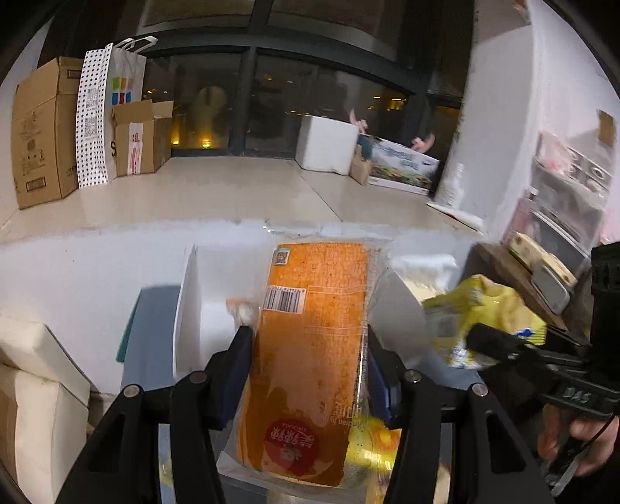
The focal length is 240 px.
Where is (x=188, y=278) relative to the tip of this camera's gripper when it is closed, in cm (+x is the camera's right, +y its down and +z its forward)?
(-14.4, -2.3, 13.9)

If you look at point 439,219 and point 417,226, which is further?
point 439,219

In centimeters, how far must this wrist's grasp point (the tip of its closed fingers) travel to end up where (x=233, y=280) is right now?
25.9

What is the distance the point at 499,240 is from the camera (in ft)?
2.054

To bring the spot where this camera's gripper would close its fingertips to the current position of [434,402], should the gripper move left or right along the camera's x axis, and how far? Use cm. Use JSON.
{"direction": "right", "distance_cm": 4.4}

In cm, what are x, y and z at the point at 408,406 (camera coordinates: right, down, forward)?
(3.6, 4.8, 6.7)

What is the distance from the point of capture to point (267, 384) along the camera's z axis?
4.02 inches

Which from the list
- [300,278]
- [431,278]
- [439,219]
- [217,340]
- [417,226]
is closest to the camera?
[300,278]

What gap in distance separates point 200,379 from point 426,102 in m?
1.173

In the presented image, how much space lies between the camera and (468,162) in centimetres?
62.7

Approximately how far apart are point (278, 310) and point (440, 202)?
2.700 feet

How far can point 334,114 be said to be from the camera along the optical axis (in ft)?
2.549

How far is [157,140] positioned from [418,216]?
0.757m

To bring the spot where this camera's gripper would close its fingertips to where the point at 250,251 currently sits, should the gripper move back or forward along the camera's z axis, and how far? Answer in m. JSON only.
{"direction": "forward", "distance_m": 0.214}

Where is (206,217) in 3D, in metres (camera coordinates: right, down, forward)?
(-0.162, -0.083, 0.360)

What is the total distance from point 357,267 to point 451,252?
0.602 meters

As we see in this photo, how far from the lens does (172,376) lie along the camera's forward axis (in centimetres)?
26.0

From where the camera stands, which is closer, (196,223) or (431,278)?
(196,223)

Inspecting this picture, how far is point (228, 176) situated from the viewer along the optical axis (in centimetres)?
55.5

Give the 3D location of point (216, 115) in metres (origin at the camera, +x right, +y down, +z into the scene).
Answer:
(-0.317, -0.545, 0.677)

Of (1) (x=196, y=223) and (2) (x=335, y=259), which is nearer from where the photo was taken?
(2) (x=335, y=259)

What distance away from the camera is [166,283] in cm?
38.8

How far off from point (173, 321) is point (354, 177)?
26.29 inches

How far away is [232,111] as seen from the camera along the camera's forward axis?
0.680 metres

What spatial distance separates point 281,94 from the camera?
690mm

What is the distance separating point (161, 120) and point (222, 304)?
56.7 centimetres

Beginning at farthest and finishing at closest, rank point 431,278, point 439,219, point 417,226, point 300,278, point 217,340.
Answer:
point 439,219, point 417,226, point 431,278, point 217,340, point 300,278
